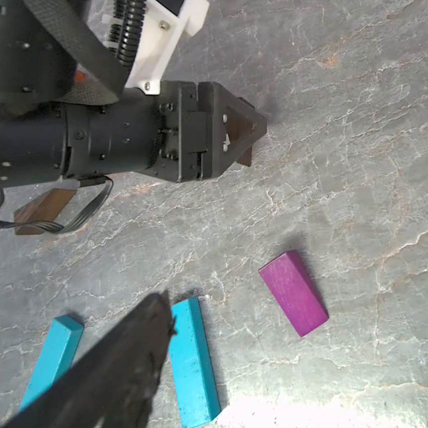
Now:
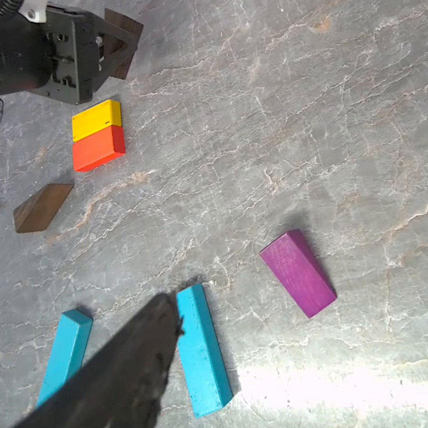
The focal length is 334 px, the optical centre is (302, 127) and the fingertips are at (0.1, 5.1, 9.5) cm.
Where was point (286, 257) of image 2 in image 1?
[283, 276]
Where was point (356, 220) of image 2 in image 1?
[351, 245]
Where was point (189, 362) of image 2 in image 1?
[181, 374]
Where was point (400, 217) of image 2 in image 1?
[392, 245]
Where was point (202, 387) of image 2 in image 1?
[192, 399]
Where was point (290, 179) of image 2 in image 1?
[291, 201]
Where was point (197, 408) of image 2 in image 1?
[185, 421]
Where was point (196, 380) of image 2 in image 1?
[186, 392]
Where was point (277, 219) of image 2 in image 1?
[276, 239]
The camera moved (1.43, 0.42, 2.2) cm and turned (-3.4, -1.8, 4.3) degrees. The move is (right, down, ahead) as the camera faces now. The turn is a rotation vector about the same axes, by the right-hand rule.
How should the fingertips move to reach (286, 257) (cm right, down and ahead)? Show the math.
In image 1: (283, 276)
Lens distortion: small
Corrected for the turn = (283, 276) rotated by (3.4, 1.8, -4.3) degrees = (304, 253)
Disparity in x = 304 - 286 = 18 px
Pixels from centre = 304 - 302 = 2 px
Depth = (focal length · move right - pixels from centre · move ahead) / disparity = (334 · 1.43 - 2 · 2.2) / 18 = (477.62 - 4.4) / 18 = 473.22 / 18 = 26.3 cm
Right of the camera ≈ -1.3 cm
Down from the camera ≈ 9.6 cm
From the fingertips = (right, down, depth) - fingertips = (-1.3, 9.6, 26.3) - (0.1, 5.1, 9.5) = (-1.4, 4.5, 16.8) cm
Between the fingers? no
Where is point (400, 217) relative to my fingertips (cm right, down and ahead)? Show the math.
In image 1: (392, 245)
Lens distortion: small
Corrected for the turn = (392, 245) rotated by (3.4, 1.8, -4.3) degrees = (409, 217)
Disparity in x = 409 - 400 = 9 px, too small to triangulate
Depth ≈ 25.9 cm
Right of the camera ≈ 7.6 cm
Down from the camera ≈ 6.5 cm
From the fingertips = (right, down, depth) - fingertips = (7.6, 6.5, 25.9) - (0.1, 5.1, 9.5) = (7.5, 1.4, 16.4) cm
Between the fingers? no
